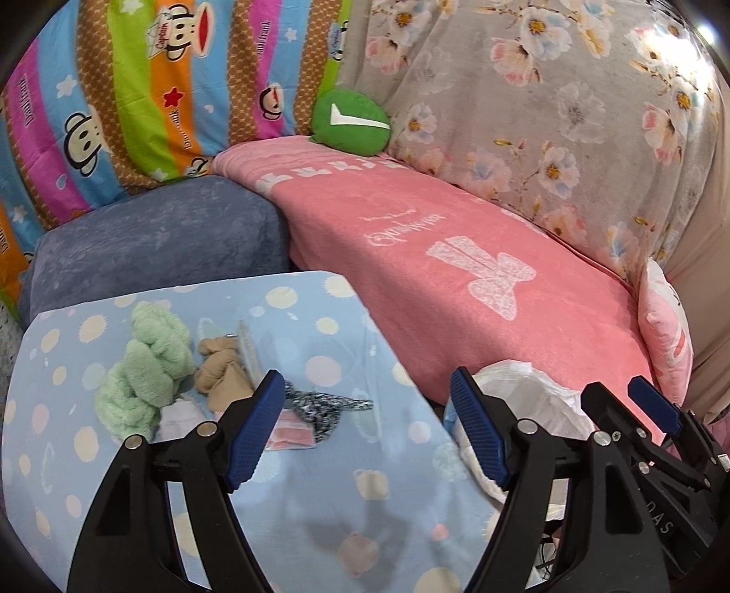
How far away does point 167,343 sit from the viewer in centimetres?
22.5

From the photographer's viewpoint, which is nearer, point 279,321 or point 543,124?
point 279,321

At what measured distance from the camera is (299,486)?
0.22m

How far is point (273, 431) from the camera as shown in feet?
0.81

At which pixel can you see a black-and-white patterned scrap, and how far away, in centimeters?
(320, 408), 26.8 centimeters

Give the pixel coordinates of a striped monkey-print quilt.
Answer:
(114, 105)

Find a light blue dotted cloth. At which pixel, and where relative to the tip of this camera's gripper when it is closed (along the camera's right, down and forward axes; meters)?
[320, 479], offset (-0.046, 0.150, 0.105)

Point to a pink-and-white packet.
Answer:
(290, 436)

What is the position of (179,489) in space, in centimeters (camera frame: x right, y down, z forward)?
(-18.5, 19.2, 18.1)

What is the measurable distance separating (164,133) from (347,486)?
0.93 metres

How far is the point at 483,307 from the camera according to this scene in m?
0.45

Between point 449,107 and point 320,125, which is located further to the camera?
point 320,125

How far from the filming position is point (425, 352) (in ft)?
1.68

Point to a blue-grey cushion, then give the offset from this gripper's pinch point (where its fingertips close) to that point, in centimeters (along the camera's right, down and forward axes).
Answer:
(155, 242), offset (-45.7, -15.1, 34.7)

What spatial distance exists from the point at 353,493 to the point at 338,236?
1.533 ft

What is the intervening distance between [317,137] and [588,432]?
128.2cm

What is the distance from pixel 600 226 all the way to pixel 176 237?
1235 millimetres

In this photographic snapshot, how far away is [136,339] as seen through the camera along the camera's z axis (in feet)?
0.65

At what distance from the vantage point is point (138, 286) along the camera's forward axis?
1.411 ft

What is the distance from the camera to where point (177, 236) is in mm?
513

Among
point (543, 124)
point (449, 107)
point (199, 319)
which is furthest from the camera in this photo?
point (449, 107)

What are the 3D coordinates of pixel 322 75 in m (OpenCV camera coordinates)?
(-0.178, -0.908, 0.880)
